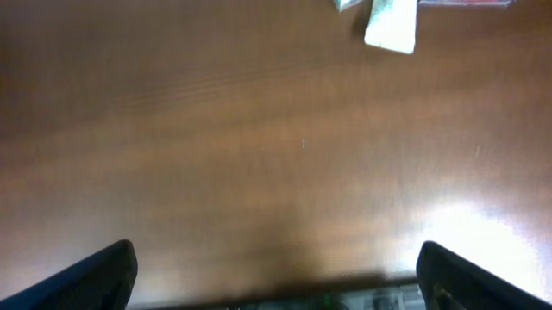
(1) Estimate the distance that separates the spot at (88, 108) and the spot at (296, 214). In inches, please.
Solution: 15.0in
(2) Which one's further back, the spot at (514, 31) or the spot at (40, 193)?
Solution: the spot at (40, 193)
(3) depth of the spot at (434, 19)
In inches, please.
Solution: 15.7in
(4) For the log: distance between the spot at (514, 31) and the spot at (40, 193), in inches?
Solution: 30.3in
